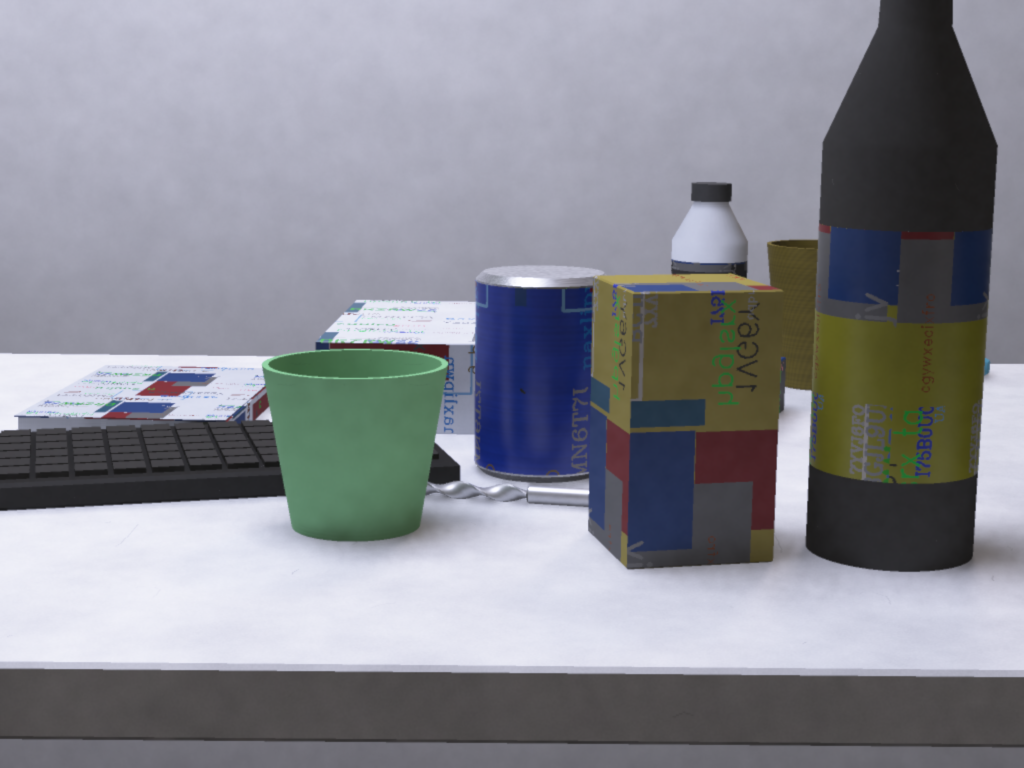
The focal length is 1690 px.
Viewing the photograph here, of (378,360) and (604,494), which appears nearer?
(604,494)

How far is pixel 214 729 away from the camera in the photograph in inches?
24.52

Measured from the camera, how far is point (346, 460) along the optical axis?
0.774m

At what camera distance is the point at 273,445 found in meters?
0.914

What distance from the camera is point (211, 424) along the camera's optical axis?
38.11 inches

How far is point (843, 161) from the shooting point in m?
0.736

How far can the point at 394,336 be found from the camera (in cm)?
104.6

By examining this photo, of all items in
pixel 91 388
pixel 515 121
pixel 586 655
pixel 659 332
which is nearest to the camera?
pixel 586 655

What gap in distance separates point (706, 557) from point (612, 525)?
1.77 inches

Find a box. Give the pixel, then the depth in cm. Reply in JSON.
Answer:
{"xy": [684, 418], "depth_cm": 74.0}

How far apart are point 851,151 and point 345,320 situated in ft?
1.523

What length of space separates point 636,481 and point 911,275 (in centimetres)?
14.7

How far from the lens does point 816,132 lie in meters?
1.623

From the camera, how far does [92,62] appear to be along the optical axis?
5.272ft

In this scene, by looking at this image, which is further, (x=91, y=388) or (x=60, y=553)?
(x=91, y=388)

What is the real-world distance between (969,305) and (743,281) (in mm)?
100

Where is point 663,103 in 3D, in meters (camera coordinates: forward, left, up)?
(1.617, -0.145, 0.268)

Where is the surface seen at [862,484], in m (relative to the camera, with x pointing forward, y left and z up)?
(0.748, -0.155, -0.044)
